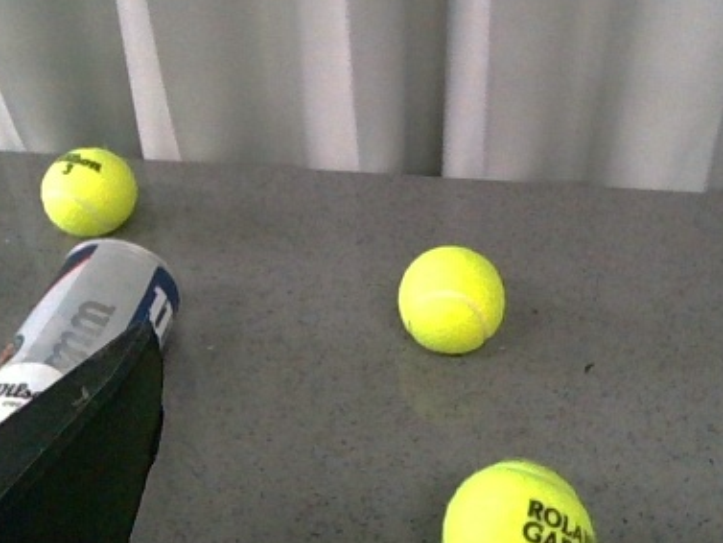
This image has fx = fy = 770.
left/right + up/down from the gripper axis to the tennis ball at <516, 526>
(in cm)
4 centimeters right / 21 centimeters down
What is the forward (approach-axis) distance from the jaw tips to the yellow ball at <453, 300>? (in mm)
287 millimeters
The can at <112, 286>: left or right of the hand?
left
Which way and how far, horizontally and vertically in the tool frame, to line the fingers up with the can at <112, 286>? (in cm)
18 centimeters left / 21 centimeters down
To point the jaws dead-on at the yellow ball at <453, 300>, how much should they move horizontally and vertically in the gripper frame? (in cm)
2 centimeters right / 23 centimeters down
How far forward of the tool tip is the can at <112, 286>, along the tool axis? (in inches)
11 inches
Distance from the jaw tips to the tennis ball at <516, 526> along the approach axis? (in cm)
12 centimeters
